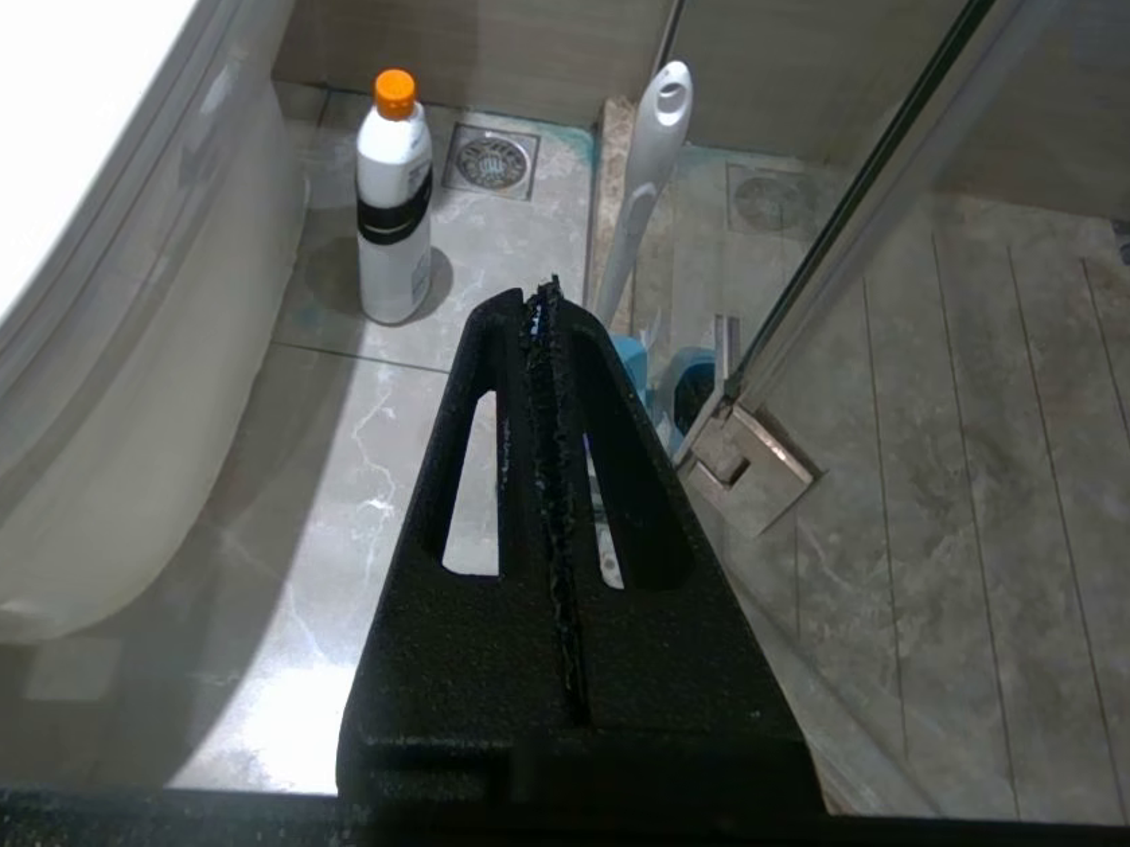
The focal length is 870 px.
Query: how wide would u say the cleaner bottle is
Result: 6.4 cm
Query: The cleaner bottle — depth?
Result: 70.3 cm
